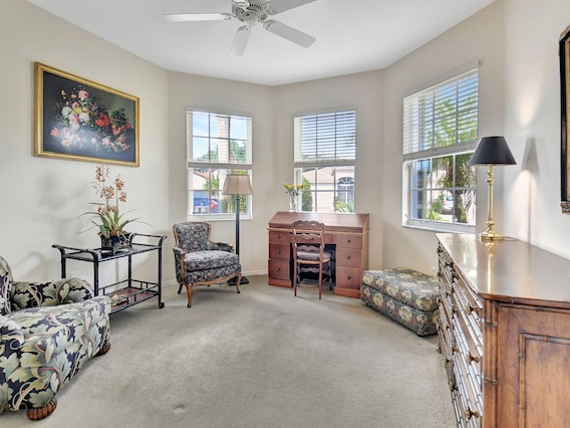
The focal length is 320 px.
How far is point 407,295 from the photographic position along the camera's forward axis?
283cm

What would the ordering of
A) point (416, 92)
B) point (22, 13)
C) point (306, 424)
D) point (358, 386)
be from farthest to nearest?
point (416, 92) → point (22, 13) → point (358, 386) → point (306, 424)

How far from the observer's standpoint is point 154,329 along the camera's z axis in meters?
2.99

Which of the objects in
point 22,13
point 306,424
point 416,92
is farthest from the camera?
point 416,92

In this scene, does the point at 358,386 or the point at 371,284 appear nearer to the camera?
the point at 358,386

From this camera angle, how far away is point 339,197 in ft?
14.8

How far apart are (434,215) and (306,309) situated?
1.75m

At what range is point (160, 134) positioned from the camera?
13.9ft

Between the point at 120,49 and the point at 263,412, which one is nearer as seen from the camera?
the point at 263,412

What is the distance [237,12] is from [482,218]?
2740mm

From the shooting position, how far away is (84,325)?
2.22m

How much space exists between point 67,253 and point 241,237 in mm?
2226

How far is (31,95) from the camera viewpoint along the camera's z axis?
9.32 feet

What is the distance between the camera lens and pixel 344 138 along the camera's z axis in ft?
14.5

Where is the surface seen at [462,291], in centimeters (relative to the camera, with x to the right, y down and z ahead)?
(83, 37, 146)

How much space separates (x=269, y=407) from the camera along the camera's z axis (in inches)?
73.0

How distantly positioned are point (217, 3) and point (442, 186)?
2.78 m

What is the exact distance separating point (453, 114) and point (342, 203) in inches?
70.8

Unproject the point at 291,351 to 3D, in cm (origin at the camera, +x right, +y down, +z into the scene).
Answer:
(5, 109, 252)

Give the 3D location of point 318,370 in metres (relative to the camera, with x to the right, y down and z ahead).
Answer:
(0.24, 1.11, 2.24)

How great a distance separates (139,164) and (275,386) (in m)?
3.08

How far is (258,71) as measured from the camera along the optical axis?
427 centimetres

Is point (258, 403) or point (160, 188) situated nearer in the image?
point (258, 403)
